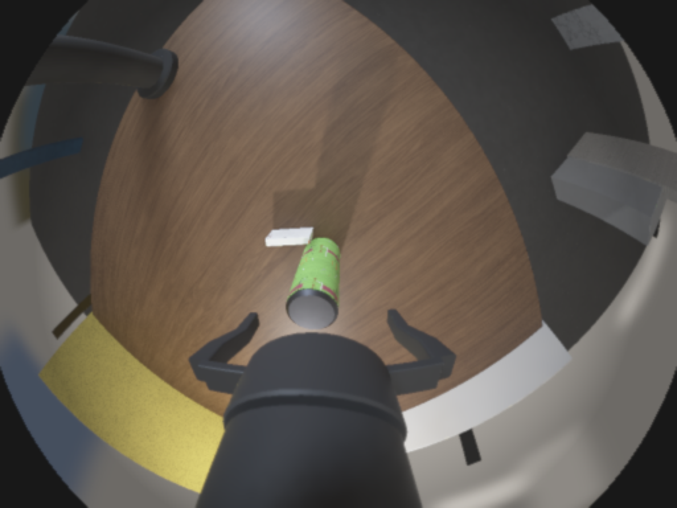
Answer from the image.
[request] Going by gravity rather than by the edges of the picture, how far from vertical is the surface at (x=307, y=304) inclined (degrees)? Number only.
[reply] 90
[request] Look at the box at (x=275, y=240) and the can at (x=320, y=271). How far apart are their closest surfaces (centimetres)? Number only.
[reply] 0.6
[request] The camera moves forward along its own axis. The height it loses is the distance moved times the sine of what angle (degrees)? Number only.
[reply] 64
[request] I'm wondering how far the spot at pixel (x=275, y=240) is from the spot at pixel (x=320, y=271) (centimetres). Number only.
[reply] 9.0
